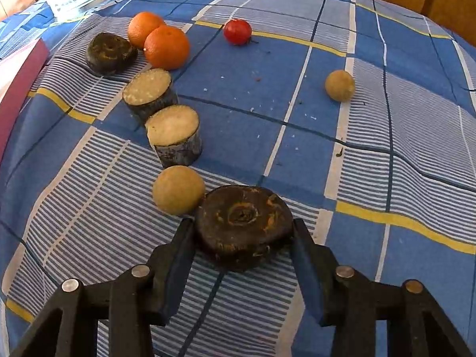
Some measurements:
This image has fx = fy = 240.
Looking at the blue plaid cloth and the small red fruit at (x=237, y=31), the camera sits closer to the blue plaid cloth.
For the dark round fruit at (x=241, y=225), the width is 0.042 metres.
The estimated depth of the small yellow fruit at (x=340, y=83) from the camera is 0.164 metres.
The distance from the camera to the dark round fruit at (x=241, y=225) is 0.104 metres.
